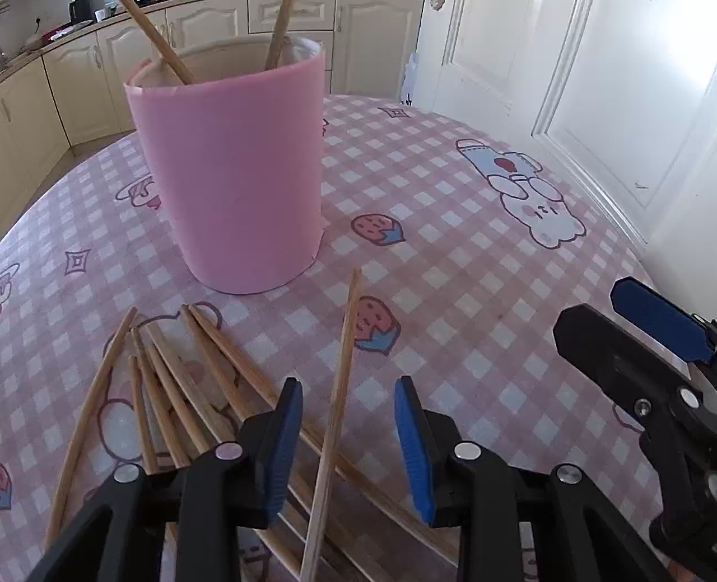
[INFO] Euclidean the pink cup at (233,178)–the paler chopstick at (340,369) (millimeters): 85
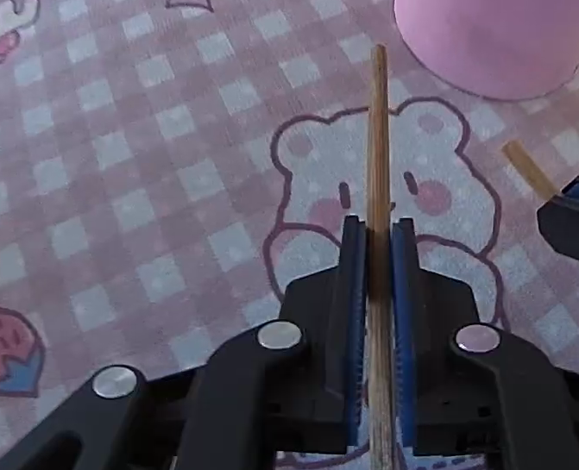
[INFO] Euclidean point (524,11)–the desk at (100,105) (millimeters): 145
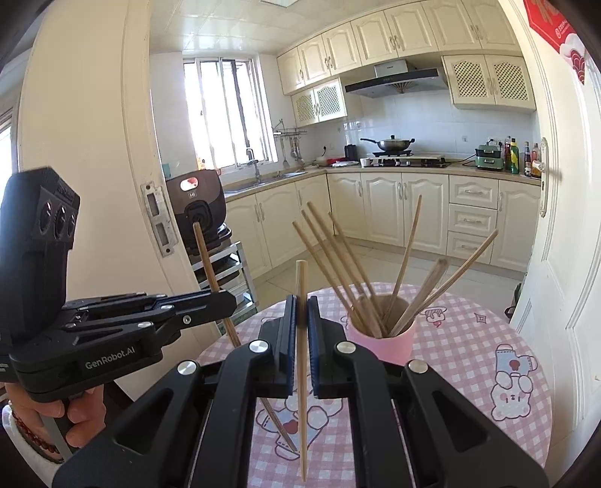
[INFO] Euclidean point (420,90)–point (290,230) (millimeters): 1827
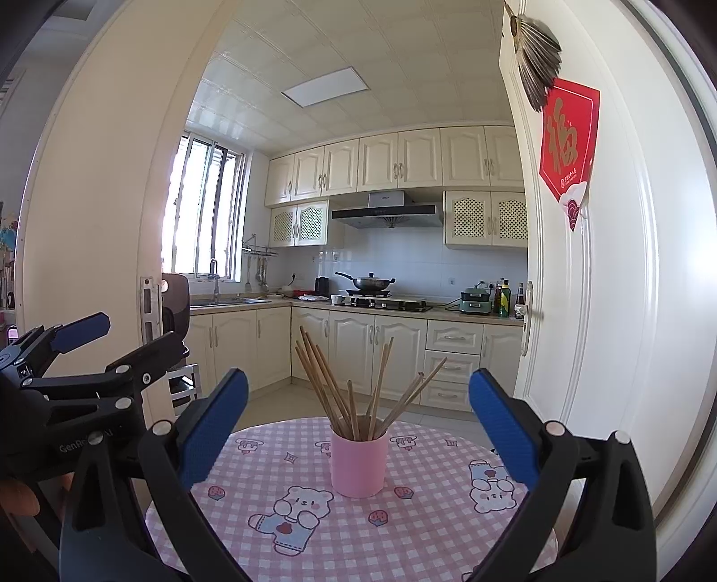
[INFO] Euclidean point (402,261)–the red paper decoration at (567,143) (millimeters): 2085
